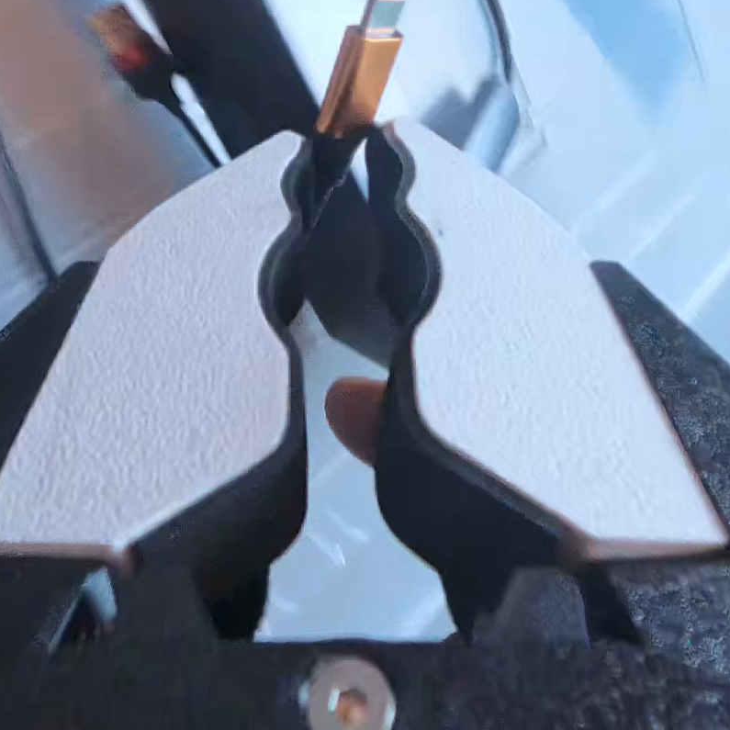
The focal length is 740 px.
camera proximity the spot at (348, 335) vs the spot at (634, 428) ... spot at (634, 428)
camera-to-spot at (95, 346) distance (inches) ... 3.3
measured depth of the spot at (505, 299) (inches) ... 3.5
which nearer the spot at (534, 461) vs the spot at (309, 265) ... spot at (534, 461)
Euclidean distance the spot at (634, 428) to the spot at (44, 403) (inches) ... 2.3
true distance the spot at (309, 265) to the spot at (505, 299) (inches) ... 5.1
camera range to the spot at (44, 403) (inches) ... 3.1
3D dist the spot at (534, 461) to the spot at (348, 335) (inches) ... 6.3
